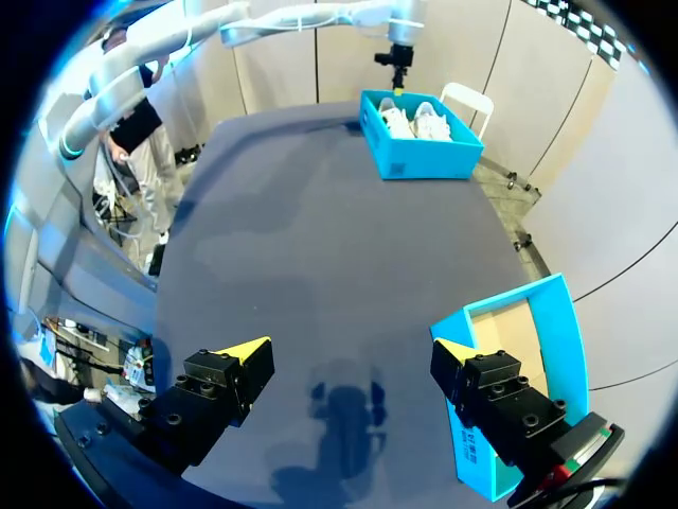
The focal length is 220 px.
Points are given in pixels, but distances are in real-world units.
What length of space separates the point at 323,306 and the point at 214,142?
815 millimetres

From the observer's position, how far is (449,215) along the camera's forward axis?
550 mm

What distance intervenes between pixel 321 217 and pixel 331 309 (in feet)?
0.728

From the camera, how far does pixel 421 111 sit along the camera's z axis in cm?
65.9

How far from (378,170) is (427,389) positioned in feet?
1.889

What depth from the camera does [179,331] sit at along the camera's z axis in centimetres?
37.3

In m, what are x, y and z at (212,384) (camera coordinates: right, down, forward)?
(-0.051, 0.045, 0.060)

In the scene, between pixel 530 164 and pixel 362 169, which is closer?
pixel 362 169

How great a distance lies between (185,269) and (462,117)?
7.556 feet

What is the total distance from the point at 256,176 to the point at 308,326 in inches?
18.22

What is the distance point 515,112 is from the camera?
4.201ft

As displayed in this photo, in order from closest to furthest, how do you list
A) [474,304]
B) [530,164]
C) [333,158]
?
[474,304] < [333,158] < [530,164]

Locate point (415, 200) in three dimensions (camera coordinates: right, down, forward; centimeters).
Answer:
(16.7, -16.0, 56.5)

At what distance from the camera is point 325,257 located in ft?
1.565

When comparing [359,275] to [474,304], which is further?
[359,275]

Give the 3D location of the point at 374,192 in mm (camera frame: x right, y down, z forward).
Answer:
(56, -181, 570)

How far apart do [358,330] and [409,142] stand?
450 mm

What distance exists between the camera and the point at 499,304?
1.211 feet

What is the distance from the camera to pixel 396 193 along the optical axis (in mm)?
574

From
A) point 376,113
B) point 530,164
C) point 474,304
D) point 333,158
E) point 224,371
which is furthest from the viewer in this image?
point 530,164

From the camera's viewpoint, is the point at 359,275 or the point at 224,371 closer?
the point at 224,371

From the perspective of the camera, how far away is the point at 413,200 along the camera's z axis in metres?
0.565

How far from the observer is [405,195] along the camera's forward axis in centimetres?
57.2
